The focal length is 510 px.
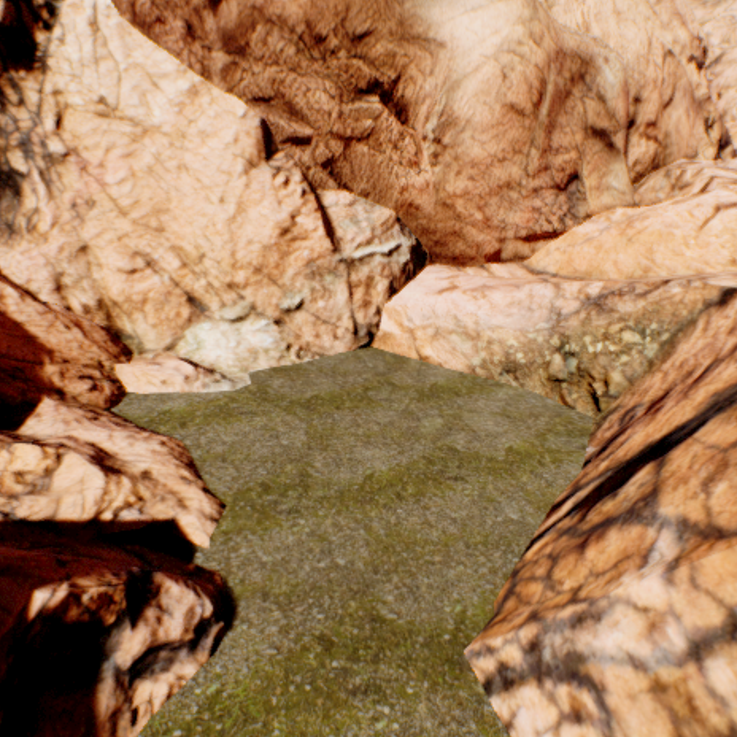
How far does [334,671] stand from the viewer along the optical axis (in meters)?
5.32

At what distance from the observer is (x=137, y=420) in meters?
9.80

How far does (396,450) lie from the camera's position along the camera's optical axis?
9533 millimetres

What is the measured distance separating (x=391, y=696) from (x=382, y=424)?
5.71 metres

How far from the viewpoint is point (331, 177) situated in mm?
15032

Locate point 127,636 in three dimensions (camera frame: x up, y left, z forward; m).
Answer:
(-2.73, 2.43, 5.16)

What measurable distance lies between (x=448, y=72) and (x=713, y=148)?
14.3 meters

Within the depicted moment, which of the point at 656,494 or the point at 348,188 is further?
the point at 348,188

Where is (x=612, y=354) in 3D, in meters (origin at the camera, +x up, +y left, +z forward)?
(0.27, -5.35, 10.79)

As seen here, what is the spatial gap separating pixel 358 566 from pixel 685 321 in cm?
778

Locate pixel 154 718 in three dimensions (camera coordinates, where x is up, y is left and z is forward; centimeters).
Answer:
(-340, 206, 484)

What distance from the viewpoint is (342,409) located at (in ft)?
35.4

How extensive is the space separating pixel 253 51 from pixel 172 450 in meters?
10.5

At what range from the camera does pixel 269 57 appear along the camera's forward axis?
13.7 m

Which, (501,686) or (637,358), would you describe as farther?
(637,358)

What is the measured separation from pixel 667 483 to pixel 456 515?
3.46 m

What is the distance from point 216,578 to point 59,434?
158 inches

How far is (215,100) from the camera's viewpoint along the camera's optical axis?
1419cm

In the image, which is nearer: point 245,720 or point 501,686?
point 245,720

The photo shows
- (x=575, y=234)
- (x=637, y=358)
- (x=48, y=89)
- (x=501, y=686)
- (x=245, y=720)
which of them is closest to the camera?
(x=245, y=720)

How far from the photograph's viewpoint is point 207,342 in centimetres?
1224

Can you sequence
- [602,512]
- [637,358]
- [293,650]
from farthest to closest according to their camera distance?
[637,358] > [602,512] > [293,650]

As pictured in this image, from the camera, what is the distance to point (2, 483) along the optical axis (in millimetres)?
7294
